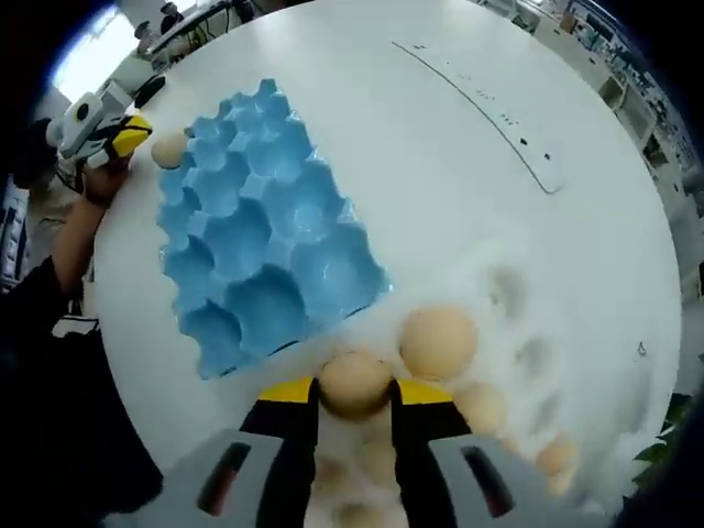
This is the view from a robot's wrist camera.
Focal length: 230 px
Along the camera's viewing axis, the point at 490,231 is 155 millimetres out.
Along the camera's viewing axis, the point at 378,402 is 105 millimetres out.
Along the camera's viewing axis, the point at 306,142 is 143 millimetres out.
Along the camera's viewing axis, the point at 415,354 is 109 millimetres out.
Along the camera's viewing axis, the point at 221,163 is 145 millimetres out.
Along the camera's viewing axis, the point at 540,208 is 155 millimetres out.
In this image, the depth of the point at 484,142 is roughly 167 millimetres.
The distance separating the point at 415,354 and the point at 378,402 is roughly 31 millimetres.
